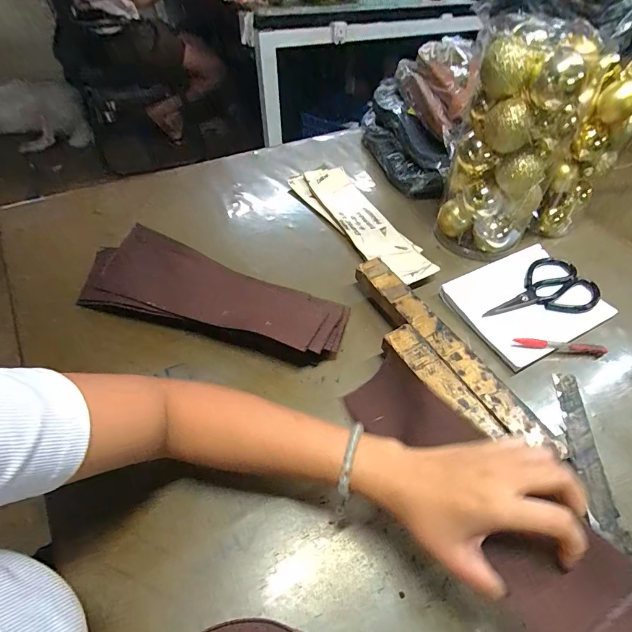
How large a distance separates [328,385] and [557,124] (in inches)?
15.87

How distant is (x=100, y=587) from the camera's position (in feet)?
1.04

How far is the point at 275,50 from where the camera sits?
134.0 cm

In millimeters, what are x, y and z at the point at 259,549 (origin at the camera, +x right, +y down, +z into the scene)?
(-49, 210, 328)

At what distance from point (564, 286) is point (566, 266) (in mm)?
39

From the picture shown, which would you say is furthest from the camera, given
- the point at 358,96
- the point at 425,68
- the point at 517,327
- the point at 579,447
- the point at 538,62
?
the point at 358,96

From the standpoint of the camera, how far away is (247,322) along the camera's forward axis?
45.1 cm

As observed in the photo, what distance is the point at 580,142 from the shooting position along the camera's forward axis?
52.4cm

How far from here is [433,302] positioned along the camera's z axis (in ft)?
1.76

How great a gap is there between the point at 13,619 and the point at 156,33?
2573mm

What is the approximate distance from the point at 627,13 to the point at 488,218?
15.42 inches

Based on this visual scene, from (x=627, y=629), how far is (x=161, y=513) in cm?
36.2

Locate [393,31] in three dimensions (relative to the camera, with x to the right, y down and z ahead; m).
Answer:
(0.282, -0.975, 1.439)

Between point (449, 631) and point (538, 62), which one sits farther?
point (538, 62)

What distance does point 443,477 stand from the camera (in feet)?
0.84

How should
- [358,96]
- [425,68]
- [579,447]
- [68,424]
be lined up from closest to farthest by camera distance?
[68,424], [579,447], [425,68], [358,96]

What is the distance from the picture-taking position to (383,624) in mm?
287

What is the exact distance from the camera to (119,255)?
0.55 m

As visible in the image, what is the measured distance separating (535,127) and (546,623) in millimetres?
490

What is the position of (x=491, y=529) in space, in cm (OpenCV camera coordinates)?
(11.4, 13.9, 22.6)

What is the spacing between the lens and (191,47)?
2.11m

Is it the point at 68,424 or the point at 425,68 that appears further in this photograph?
the point at 425,68

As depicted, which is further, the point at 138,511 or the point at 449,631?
the point at 138,511
